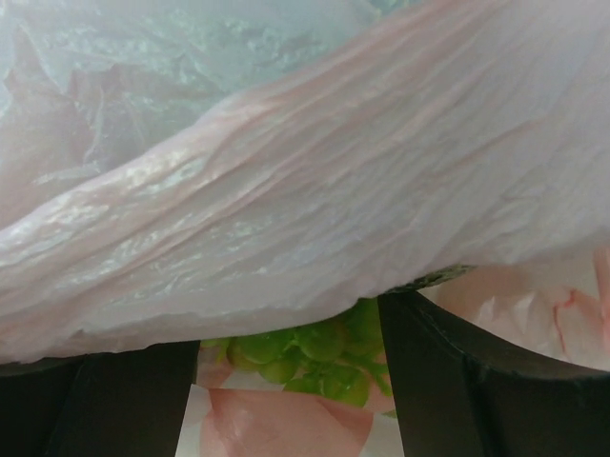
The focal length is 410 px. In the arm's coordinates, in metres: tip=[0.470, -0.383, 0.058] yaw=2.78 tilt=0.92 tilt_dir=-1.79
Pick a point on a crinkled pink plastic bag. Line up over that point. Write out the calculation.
Crinkled pink plastic bag: at (304, 189)
Going straight down, the gripper lands at: (290, 280)
Error right in the picture: about 0.016 m
Error up in the picture: about 0.024 m
Picture right, in the arm's axes = (cos(yaw), sin(yaw)) = (cos(2.78), sin(2.78)) = (-0.935, 0.354)
Picture up, in the arm's axes = (-sin(yaw), cos(yaw)) = (-0.354, -0.935)
Move = error right * picture right + error up * picture up = 0.016 * (-0.935, 0.354) + 0.024 * (-0.354, -0.935) = (-0.023, -0.017) m
Target = tip + move = (0.470, -0.383) + (-0.023, -0.017) = (0.447, -0.400) m
Distance to move = sqrt((-0.023)^2 + (-0.017)^2) = 0.029 m
Lined up before moving (within 0.02 m)? 0.029 >= 0.02, so no
